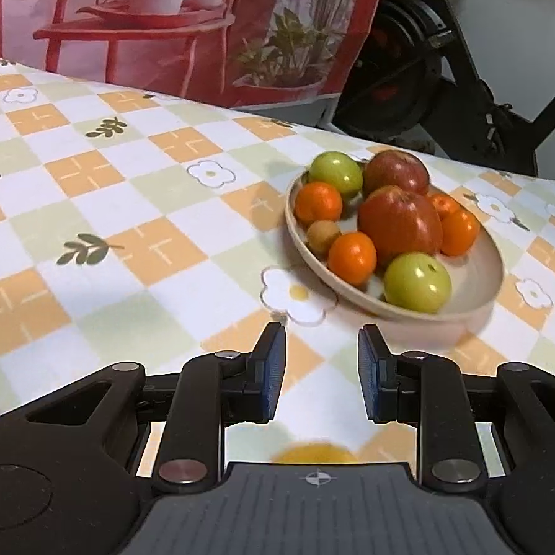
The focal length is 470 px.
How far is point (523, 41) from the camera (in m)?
1.35
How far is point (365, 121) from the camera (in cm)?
152.7
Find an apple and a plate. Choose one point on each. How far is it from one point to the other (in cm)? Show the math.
Apple: pixel (416, 280), depth ≈ 30.9 cm
Plate: pixel (478, 275), depth ≈ 38.8 cm
Gap across the image ≈ 7.4 cm
Depth gap = 38.8 − 30.9 = 7.9 cm
Total distance = √(gap across the image² + depth gap²) = √(7.4² + 7.9²) = 10.8 cm
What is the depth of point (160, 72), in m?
0.91
